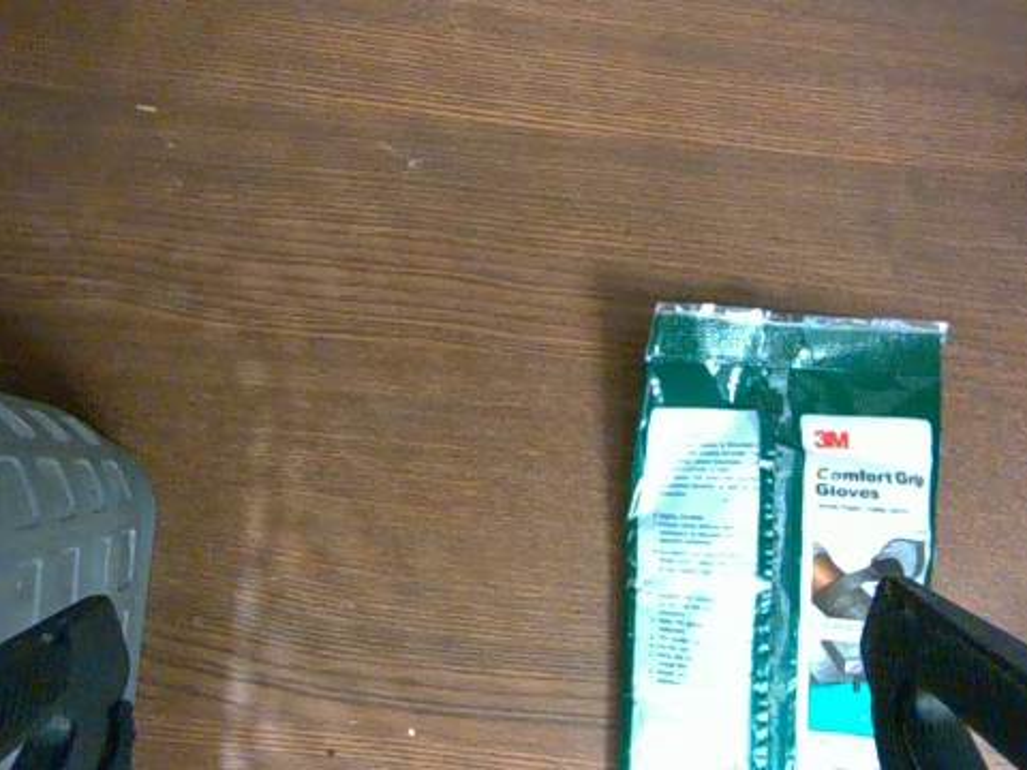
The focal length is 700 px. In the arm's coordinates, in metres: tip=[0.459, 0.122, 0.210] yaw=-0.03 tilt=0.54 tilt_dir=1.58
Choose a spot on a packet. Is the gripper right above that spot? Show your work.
Packet: pixel (784, 484)
Where the gripper would land: (485, 504)
Gap right in the picture ≈ 0.128 m
Gap up in the picture ≈ 0.010 m
Picture right, in the arm's axes = (cos(yaw), sin(yaw)) = (cos(-0.03), sin(-0.03)) = (1.000, -0.030)
Picture up, in the arm's axes = (-sin(yaw), cos(yaw)) = (0.030, 1.000)
Move = gap right * picture right + gap up * picture up = 0.128 * (1.000, -0.030) + 0.010 * (0.030, 1.000) = (0.128, 0.006) m
New position = tip + move = (0.459, 0.122) + (0.128, 0.006) = (0.587, 0.128) m
Distance to move = sqrt(0.128^2 + 0.006^2) = 0.128 m
Lined up (within 0.02 m)? 0.128 >= 0.02, so no
